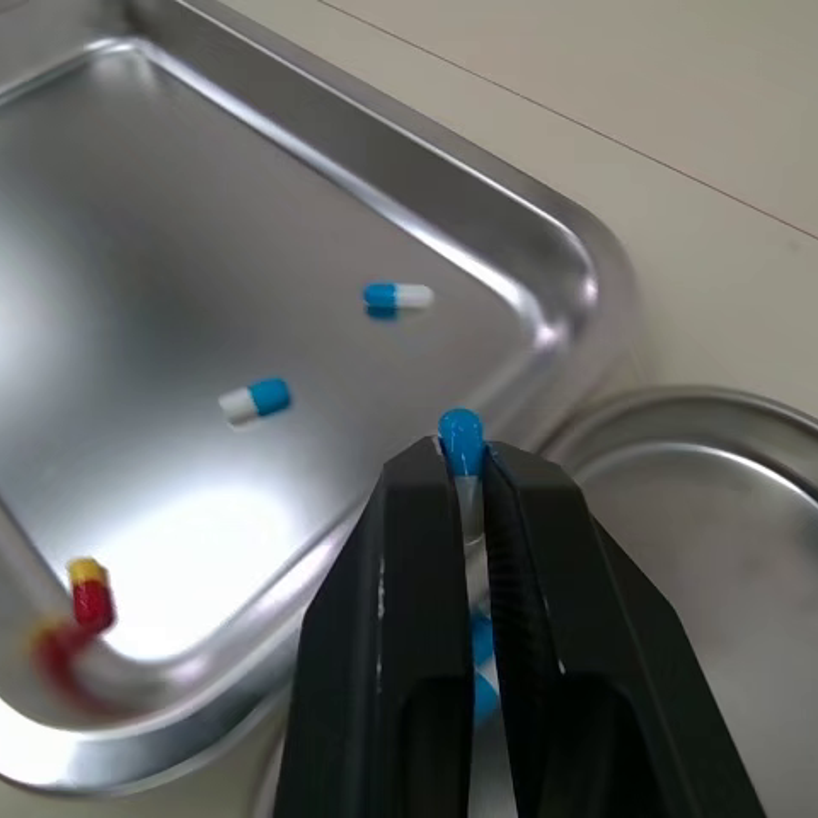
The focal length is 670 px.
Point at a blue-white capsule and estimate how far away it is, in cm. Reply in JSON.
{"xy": [261, 399], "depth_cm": 19.7}
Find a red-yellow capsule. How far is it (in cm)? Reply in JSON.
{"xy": [94, 609], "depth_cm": 16.5}
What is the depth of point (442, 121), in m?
0.273
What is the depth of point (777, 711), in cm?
15.9
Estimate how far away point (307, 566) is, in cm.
17.5
